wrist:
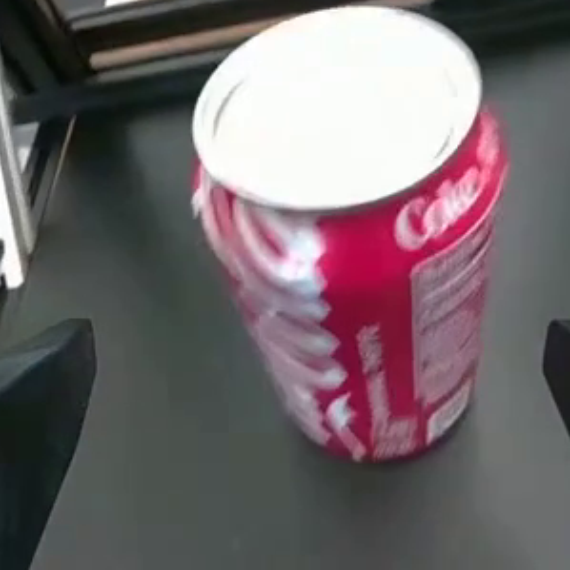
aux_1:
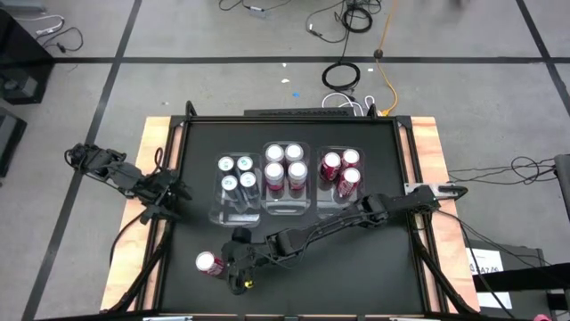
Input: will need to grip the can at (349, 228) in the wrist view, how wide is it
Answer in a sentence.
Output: To fit around the can at (349, 228) in the wrist view, the fingers should spread 5.6 centimeters.
